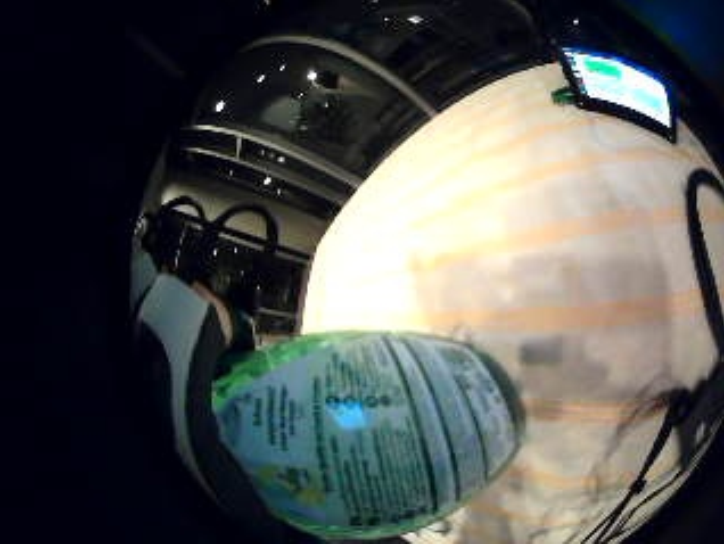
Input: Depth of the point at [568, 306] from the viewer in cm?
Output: Approximately 6.8cm
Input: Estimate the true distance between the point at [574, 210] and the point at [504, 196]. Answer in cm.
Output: Approximately 7.3cm
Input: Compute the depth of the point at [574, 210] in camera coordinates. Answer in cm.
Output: Approximately 7.0cm
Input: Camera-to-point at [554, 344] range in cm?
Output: Approximately 7.0cm
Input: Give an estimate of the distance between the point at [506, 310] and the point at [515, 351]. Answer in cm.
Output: Approximately 3.4cm
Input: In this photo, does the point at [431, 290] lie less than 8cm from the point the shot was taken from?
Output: No
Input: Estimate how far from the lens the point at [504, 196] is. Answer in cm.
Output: Approximately 13.4cm
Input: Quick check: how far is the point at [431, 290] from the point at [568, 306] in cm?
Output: Approximately 13.6cm
